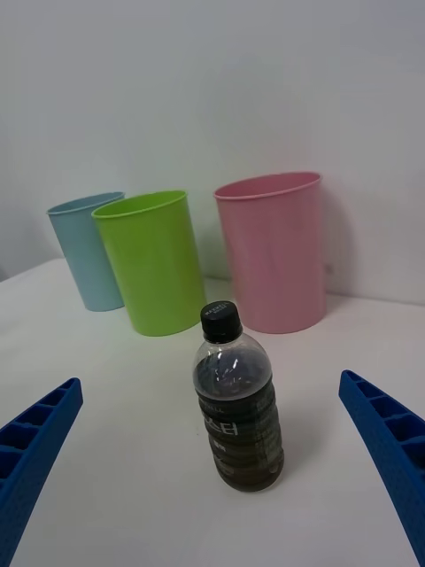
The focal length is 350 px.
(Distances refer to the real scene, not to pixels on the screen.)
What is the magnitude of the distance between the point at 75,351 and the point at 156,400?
22.5 centimetres

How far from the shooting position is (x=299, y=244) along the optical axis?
19.18 inches

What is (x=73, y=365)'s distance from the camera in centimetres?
57.3

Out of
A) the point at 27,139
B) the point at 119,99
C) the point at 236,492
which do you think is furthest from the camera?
the point at 27,139

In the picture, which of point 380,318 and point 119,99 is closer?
point 380,318

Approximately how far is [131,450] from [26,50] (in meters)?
0.929

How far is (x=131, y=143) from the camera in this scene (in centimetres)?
75.6

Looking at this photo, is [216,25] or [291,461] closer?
[291,461]

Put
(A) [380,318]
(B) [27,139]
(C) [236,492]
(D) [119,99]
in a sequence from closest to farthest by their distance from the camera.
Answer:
(C) [236,492], (A) [380,318], (D) [119,99], (B) [27,139]

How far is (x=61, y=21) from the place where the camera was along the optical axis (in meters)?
0.724

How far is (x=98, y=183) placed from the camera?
0.877 meters

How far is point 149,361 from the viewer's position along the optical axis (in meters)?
0.542

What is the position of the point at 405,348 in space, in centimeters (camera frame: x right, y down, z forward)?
(26.6, 8.4, 46.5)

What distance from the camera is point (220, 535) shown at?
11.54 inches

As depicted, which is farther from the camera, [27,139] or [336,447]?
[27,139]

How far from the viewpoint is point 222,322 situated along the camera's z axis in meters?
0.267

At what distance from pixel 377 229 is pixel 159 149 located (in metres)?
0.450

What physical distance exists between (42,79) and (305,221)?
76.5cm

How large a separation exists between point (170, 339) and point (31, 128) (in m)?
0.759

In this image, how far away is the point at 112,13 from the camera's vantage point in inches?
25.41

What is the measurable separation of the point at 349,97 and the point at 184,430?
49.4cm

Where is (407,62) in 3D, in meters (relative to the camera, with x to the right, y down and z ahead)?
(0.250, -0.281, 0.431)

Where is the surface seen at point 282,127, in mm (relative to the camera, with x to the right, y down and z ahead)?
(117, -255, 555)
